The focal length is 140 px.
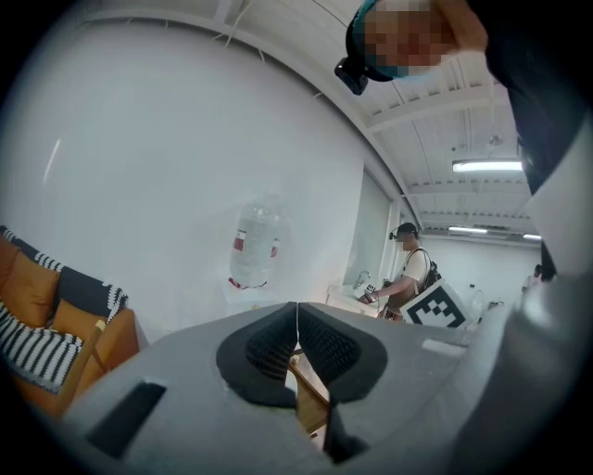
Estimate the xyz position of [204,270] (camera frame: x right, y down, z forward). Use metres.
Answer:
(-0.563, 0.218, 0.752)

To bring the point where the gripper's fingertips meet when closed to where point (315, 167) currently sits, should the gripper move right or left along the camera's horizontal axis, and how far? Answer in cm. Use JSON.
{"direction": "right", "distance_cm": 16.6}

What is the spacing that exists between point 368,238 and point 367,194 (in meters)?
0.738

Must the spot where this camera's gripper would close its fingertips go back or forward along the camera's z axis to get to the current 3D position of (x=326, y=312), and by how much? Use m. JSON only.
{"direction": "back", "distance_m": 0.019}

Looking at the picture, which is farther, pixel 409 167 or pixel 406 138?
pixel 409 167

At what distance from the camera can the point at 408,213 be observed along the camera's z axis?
3.475 metres

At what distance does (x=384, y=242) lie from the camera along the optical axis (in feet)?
8.912

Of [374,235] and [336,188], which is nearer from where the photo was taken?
[336,188]

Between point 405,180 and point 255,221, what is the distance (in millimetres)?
3420

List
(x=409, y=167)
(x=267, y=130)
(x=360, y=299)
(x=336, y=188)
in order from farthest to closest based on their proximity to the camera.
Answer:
1. (x=409, y=167)
2. (x=336, y=188)
3. (x=360, y=299)
4. (x=267, y=130)

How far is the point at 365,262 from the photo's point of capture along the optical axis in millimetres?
2177

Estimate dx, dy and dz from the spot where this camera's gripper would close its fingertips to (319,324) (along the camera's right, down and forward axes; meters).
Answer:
(0.007, 0.005, -0.028)

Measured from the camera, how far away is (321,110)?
1.207 m

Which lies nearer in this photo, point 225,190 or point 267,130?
point 225,190

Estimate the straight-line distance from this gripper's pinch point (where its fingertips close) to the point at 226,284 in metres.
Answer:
0.748

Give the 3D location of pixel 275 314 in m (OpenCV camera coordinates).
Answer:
(-0.014, 0.056, 0.089)

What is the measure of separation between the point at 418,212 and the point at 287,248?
15.803 feet

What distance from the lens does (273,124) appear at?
36.57 inches

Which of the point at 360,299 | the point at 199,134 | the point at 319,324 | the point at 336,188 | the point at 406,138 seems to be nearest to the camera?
the point at 319,324

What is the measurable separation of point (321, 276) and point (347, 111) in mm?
1904

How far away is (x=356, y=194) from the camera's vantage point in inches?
64.11

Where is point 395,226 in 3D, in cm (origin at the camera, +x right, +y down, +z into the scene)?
(225.2, -18.4, 280.5)

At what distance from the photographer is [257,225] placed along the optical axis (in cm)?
69.1

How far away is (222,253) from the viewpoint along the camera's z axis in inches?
32.00

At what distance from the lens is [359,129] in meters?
1.484

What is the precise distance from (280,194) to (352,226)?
3.323 ft

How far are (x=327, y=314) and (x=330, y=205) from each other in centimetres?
133.7
